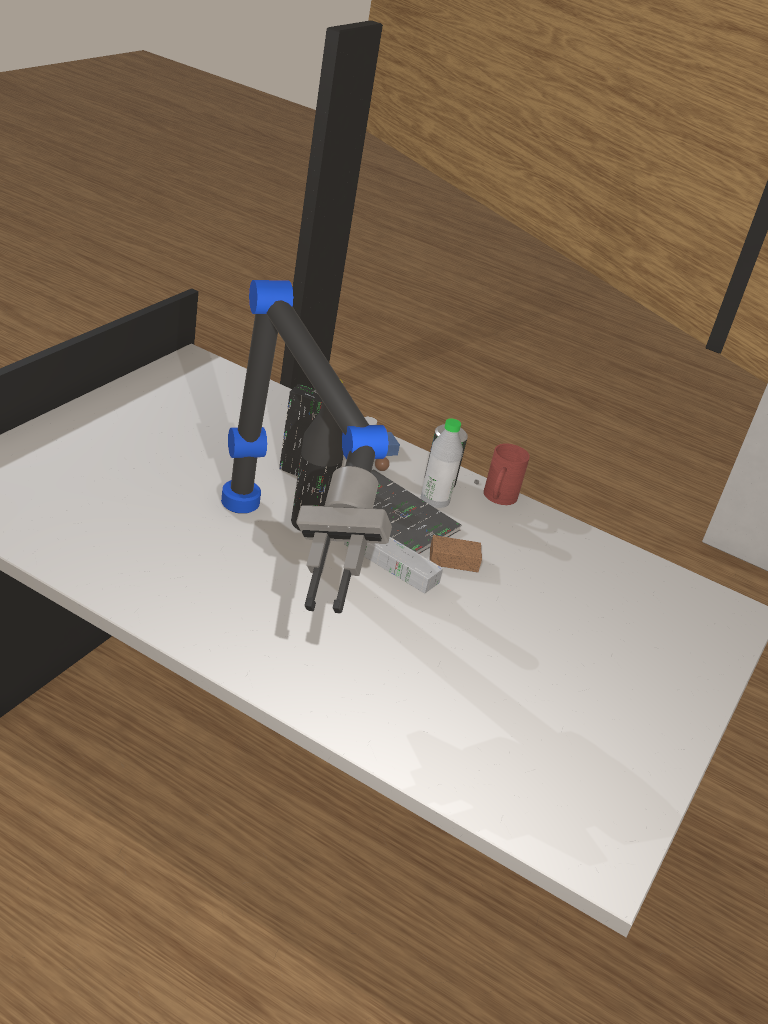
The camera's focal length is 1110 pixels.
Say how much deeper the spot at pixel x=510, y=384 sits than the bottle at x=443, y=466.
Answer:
The spot at pixel x=510, y=384 is 2.23m farther back.
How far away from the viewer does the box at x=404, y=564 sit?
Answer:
About 1.95m from the camera.
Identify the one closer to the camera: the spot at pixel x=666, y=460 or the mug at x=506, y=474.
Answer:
The mug at x=506, y=474 is the nearer one.
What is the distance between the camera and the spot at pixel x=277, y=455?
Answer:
Depth: 2.24m.
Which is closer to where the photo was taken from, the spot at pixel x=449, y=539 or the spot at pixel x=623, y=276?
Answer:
Should be the spot at pixel x=449, y=539.
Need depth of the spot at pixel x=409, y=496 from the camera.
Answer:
I'd say 2.18m.
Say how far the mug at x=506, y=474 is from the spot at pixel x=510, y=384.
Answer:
The distance is about 2.22m.
